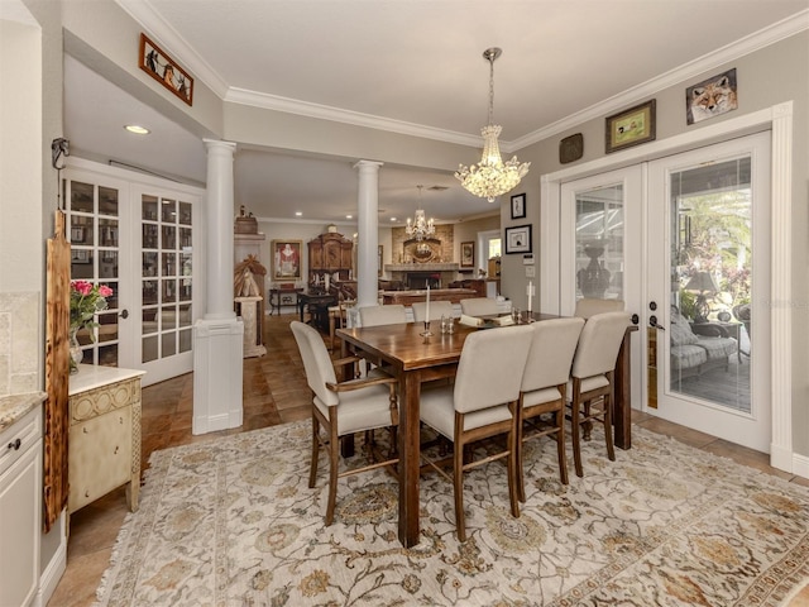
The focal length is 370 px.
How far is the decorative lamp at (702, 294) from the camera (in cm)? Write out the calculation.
Opposite edges: (693, 272), (707, 319)
Actual size: about 38.9 cm
Size in pixels = sqrt((707 - 693)^2 + (319 - 272)^2) = 49 px
Distance = focal length * actual size / size in pixels = 370 * 38.9 / 49 = 293.7 cm
